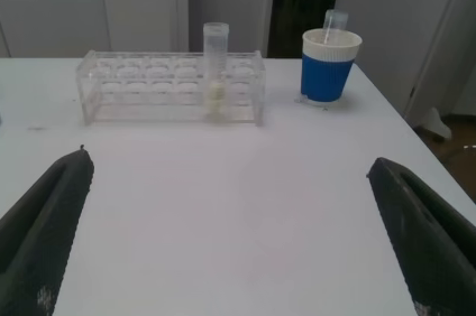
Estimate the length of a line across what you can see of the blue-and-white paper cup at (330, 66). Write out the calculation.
Physical size ≈ 6.4 cm
Endpoints: (302, 65), (350, 67)
Size in the image = √((350 - 302)² + (67 - 65)²) = 48 px
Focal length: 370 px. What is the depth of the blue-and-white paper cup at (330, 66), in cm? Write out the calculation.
Distance = focal length · physical size / size in the image = 370 · 6.4 / 48 = 49.3 cm
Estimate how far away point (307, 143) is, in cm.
44.6
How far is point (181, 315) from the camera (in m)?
0.270
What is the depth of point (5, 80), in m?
0.607
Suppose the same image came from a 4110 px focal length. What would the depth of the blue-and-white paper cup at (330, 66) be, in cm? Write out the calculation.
Distance = focal length · physical size / size in the image = 4110 · 6.4 / 48 = 548.0 cm
